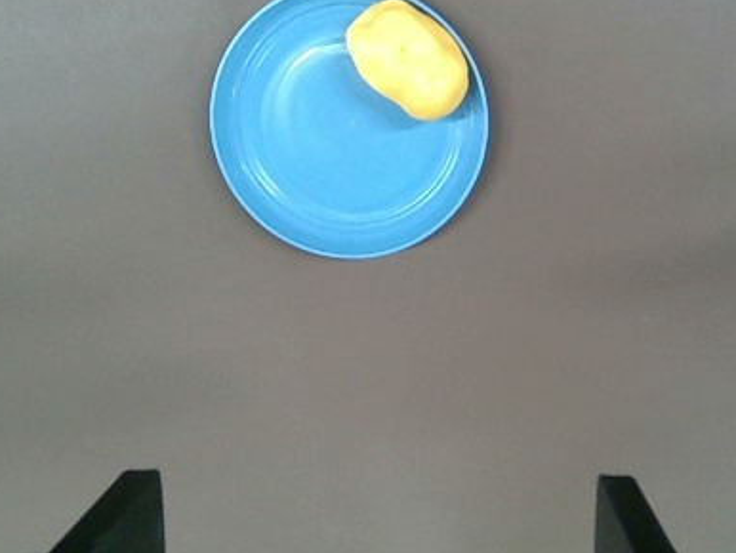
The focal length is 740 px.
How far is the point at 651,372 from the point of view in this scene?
58.7 cm

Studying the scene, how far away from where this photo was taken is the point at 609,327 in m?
0.579

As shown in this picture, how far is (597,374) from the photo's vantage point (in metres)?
0.592

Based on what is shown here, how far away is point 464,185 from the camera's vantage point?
543mm

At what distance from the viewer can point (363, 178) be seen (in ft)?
1.826

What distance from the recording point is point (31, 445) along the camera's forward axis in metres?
0.659

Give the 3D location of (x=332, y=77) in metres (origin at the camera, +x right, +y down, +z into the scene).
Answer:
(-0.025, -0.146, 0.536)

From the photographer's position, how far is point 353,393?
618 millimetres

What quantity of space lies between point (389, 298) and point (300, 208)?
0.100m

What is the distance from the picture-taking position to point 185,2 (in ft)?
1.749

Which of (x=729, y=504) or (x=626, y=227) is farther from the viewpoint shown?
(x=729, y=504)

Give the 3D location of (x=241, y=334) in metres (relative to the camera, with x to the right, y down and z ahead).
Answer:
(-0.100, 0.046, 0.610)

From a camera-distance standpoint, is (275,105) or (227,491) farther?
(227,491)

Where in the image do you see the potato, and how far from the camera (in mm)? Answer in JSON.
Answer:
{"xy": [407, 60], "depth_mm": 477}

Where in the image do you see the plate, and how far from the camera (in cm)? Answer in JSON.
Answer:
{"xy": [317, 172], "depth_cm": 55.8}

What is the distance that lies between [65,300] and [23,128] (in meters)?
0.138

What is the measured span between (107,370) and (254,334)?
0.127 meters

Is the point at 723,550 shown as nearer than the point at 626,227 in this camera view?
No

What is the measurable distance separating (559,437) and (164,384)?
32.9 cm
